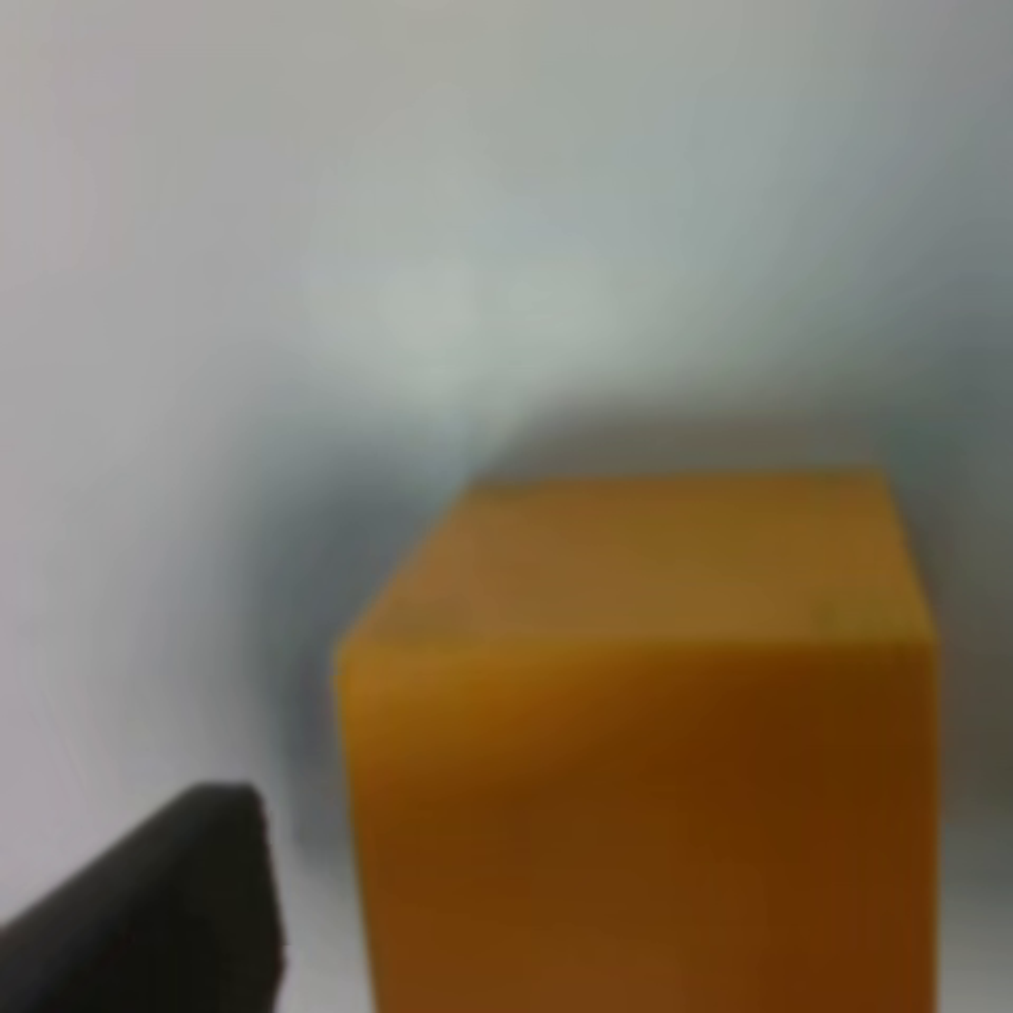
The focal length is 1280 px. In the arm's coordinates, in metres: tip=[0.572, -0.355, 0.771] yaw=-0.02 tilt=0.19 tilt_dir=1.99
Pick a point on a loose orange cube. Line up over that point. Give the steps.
Loose orange cube: at (634, 741)
Going straight down, the gripper lands at: (706, 828)
Error right in the picture ≈ -0.003 m
Error up in the picture ≈ 0.022 m
Picture right, in the arm's axes = (cos(yaw), sin(yaw)) = (cos(-0.02), sin(-0.02)) = (1.000, -0.020)
Picture up, in the arm's axes = (-sin(yaw), cos(yaw)) = (0.020, 1.000)
Move = error right · picture right + error up · picture up = -0.003 · (1.000, -0.020) + 0.022 · (0.020, 1.000) = (-0.003, 0.022) m
New position = tip + move = (0.572, -0.355) + (-0.003, 0.022) = (0.569, -0.333) m
Length of the move = √((-0.003)² + 0.022²) = 0.022 m
Lined up already (within 0.02 m)? 0.022 ≥ 0.02, so no
